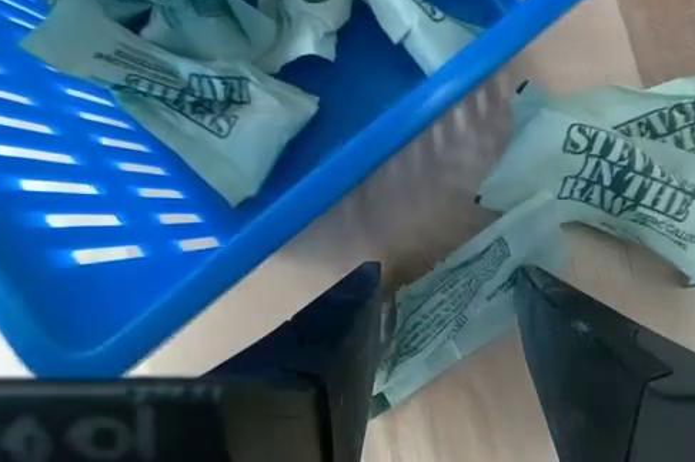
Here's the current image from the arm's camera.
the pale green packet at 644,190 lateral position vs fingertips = Right: 3.9 cm
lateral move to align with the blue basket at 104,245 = Left: 6.0 cm
